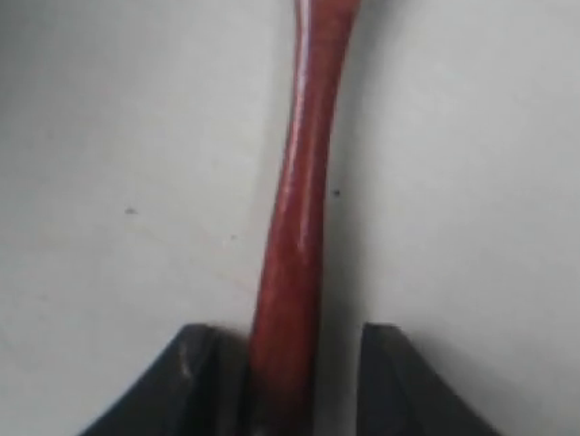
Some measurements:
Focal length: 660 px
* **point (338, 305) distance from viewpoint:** 0.129 meters
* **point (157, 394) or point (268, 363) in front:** point (157, 394)
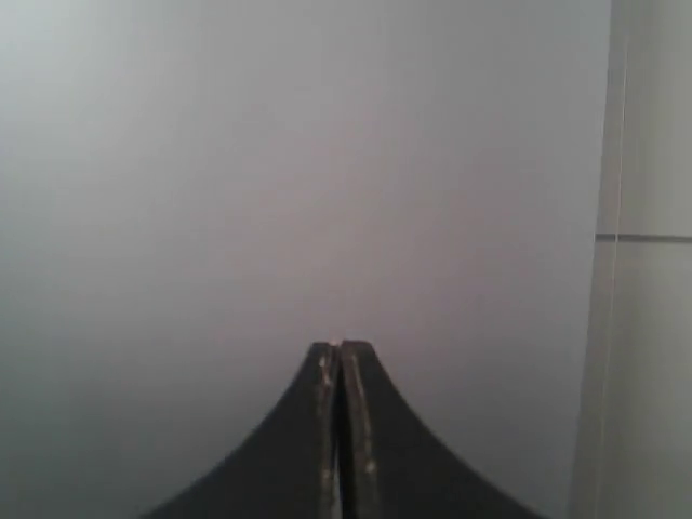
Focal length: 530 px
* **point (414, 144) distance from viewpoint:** 0.857 meters
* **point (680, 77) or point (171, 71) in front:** point (171, 71)
